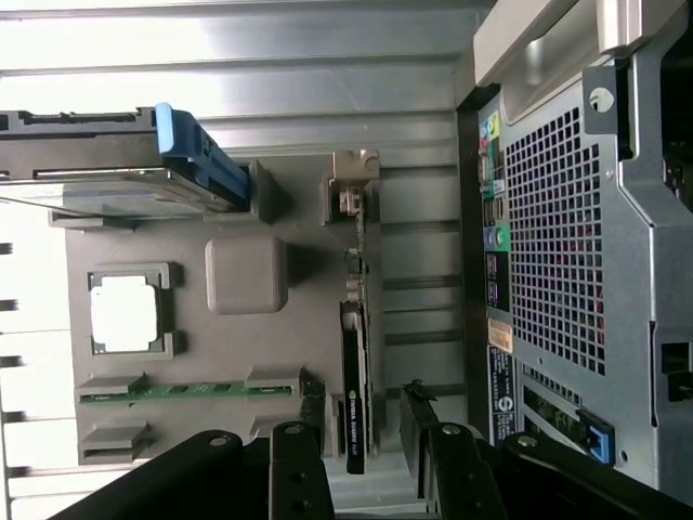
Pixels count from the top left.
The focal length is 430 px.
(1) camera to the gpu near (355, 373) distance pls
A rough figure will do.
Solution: Roughly 23 centimeters.
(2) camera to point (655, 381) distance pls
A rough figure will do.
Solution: Roughly 14 centimeters.
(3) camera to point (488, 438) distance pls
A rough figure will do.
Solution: Roughly 30 centimeters.
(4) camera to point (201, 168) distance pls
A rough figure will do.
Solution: Roughly 17 centimeters.
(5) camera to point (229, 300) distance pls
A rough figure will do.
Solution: Roughly 16 centimeters.
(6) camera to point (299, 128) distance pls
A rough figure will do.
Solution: Roughly 30 centimeters.
